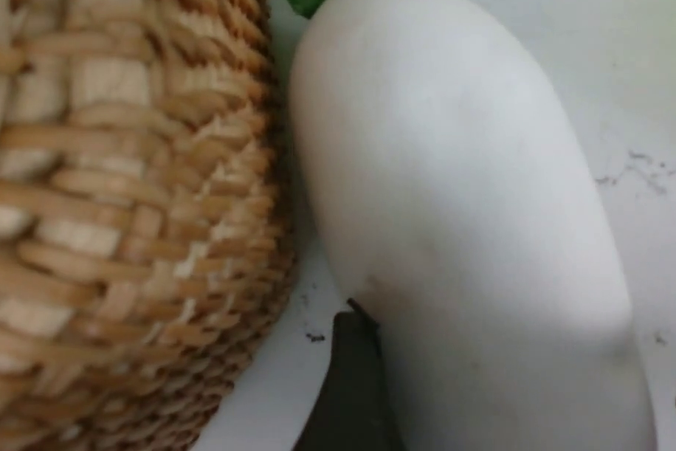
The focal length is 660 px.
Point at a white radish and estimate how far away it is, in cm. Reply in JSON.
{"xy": [462, 214], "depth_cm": 10.6}
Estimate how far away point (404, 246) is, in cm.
10.9
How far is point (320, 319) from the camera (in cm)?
15.8
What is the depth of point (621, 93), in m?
0.161
